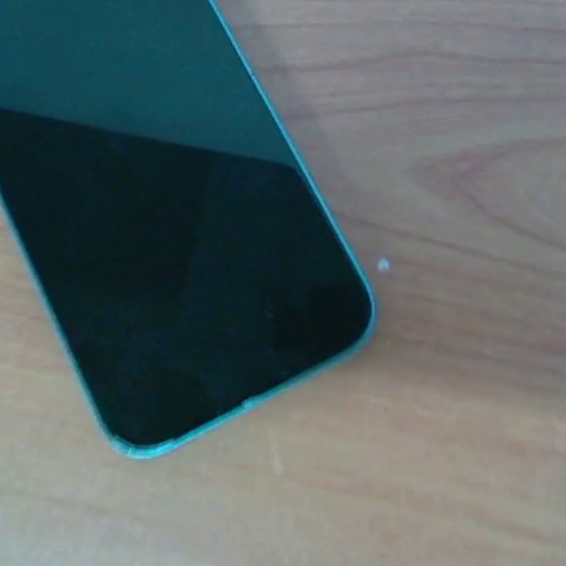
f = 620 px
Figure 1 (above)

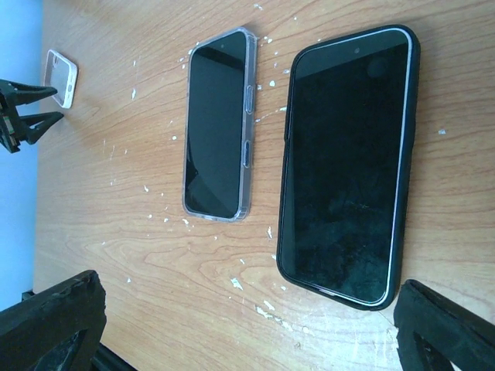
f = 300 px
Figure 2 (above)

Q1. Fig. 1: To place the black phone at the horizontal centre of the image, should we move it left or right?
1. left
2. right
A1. 2

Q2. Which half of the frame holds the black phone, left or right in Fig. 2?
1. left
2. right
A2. 2

